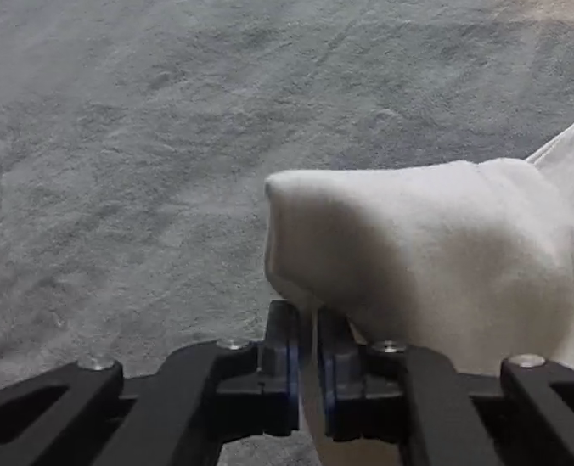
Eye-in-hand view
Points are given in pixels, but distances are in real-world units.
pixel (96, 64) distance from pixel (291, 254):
33.7 cm
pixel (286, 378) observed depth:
9.8 cm
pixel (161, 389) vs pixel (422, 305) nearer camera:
pixel (161, 389)
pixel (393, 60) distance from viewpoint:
29.7 cm
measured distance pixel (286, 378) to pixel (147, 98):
29.8 cm
